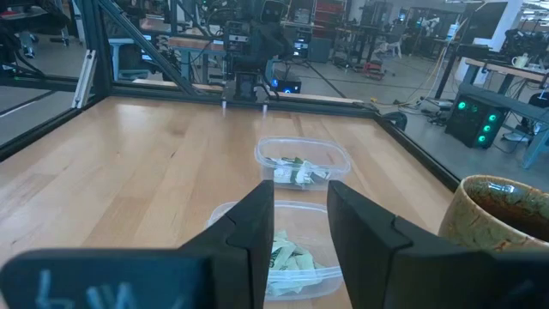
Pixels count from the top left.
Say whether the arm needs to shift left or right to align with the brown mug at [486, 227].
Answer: Right.
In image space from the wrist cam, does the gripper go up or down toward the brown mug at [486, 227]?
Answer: Down.
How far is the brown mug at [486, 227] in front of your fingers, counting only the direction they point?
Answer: Approximately 97 mm.
